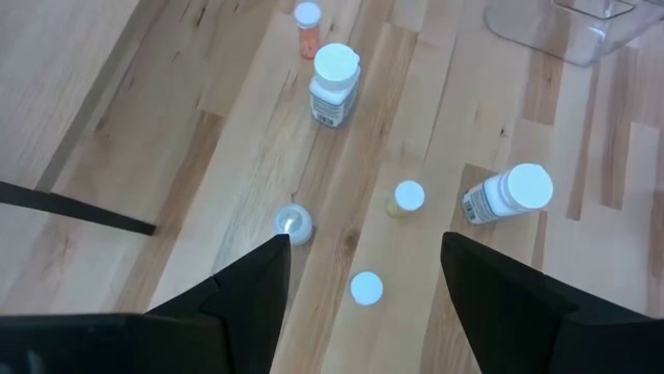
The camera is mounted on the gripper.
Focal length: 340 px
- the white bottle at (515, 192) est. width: 3.6 cm.
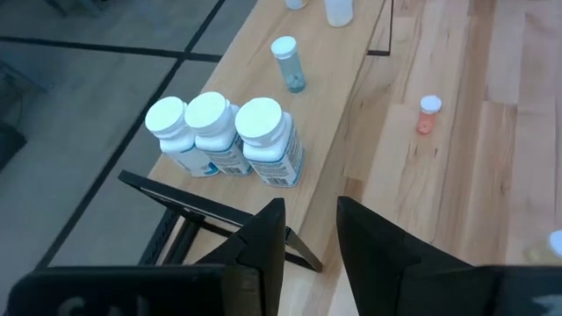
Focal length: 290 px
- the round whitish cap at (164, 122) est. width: 3.8 cm.
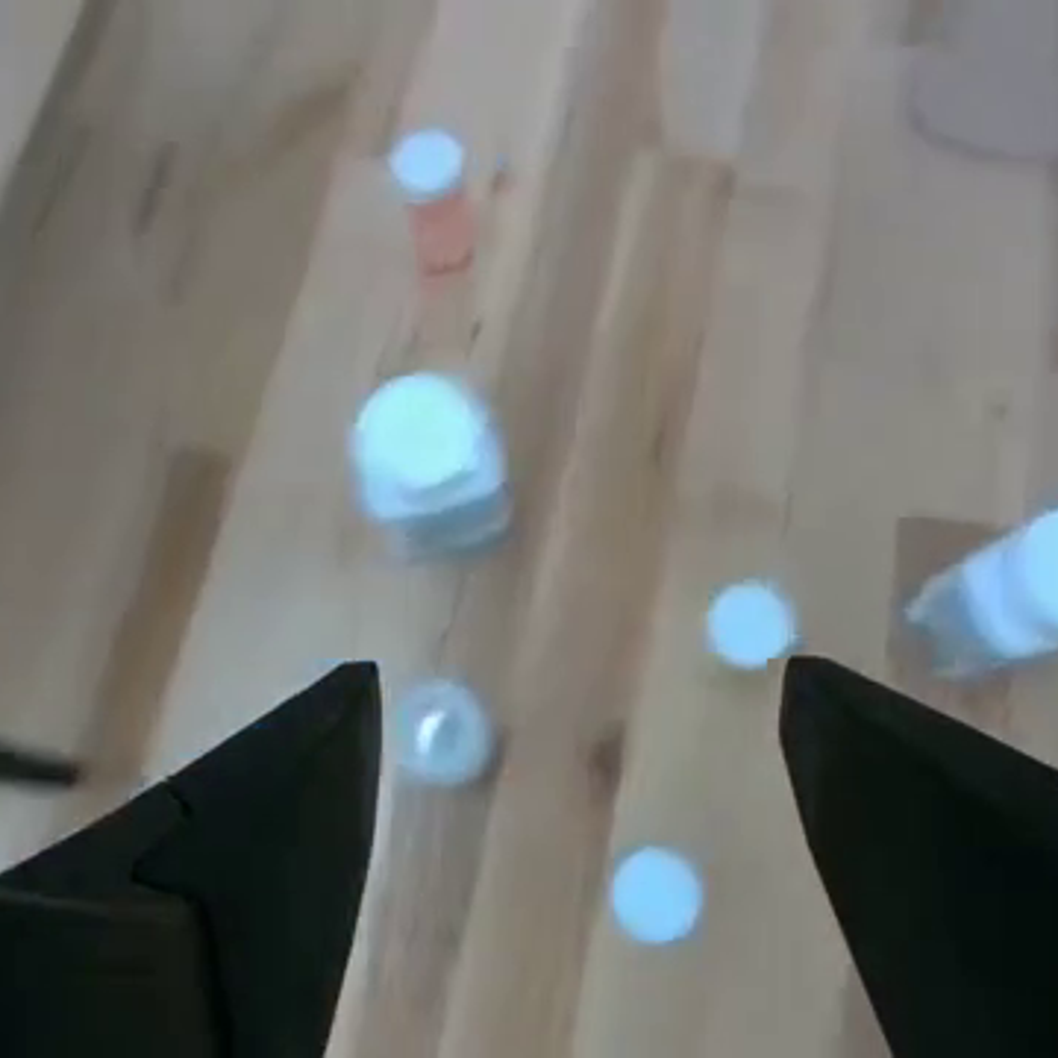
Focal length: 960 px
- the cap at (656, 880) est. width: 2.6 cm.
